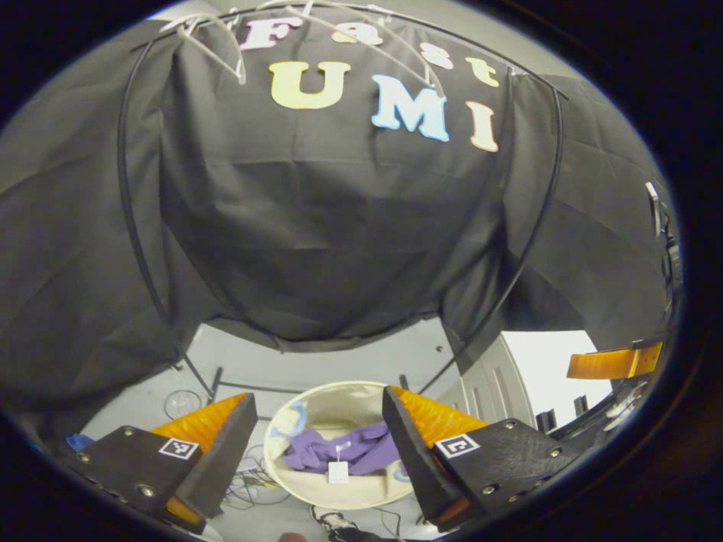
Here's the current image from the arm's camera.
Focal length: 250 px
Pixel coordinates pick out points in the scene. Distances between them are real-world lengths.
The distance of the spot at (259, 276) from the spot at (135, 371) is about 0.910 metres.
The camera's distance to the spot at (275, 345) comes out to 1.305 metres.
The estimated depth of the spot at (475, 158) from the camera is 0.870 metres.
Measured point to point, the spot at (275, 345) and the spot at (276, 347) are 0.012 metres apart.
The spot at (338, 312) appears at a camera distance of 1.205 metres.
